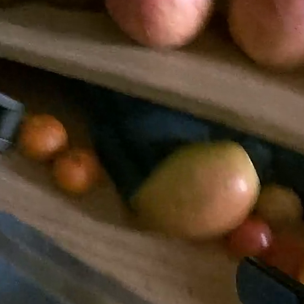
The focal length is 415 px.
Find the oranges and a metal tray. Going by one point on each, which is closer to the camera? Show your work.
Oranges: at (43, 136), depth: about 26.5 cm
Metal tray: at (10, 276), depth: about 22.4 cm
Depths: 22.4 < 26.5
Closer to the camera: metal tray
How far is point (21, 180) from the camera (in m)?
0.270
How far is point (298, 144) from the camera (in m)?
0.208
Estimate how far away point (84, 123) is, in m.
0.302
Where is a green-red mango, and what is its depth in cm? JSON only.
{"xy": [198, 192], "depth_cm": 21.2}
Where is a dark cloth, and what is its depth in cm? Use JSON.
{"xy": [153, 123], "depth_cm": 24.6}
